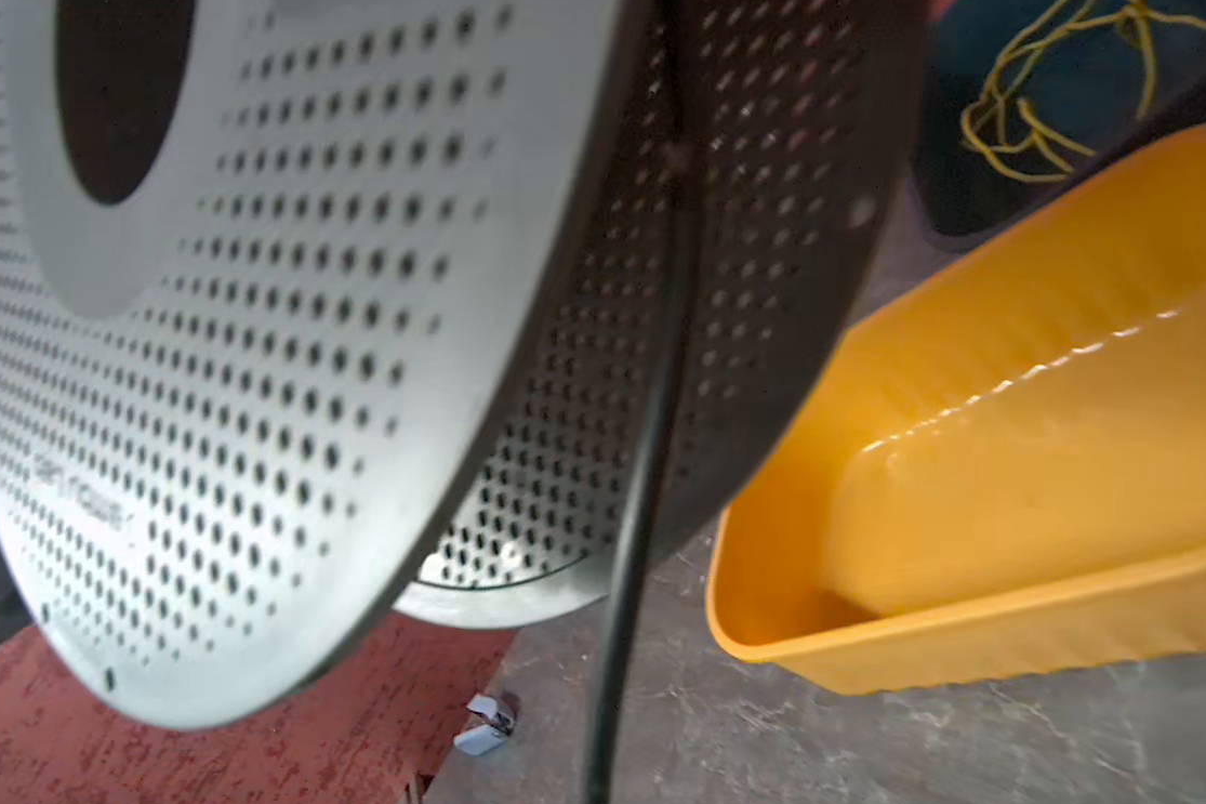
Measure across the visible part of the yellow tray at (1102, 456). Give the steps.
Real size ≈ 16.4 cm
Edge pixels: (985, 246), (1108, 661)
Size in pixels = √((1108 − 985)² + (661 − 246)²) = 433 px
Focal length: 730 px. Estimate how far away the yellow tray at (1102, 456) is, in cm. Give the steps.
Distance from the camera = focal length × real size / size in pixels = 730 × 16.4 / 433 = 27.6 cm
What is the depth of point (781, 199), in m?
0.108
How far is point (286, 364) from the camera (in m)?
0.078
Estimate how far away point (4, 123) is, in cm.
13.5
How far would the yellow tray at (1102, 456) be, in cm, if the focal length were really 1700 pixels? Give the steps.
Distance from the camera = focal length × real size / size in pixels = 1700 × 16.4 / 433 = 64.4 cm
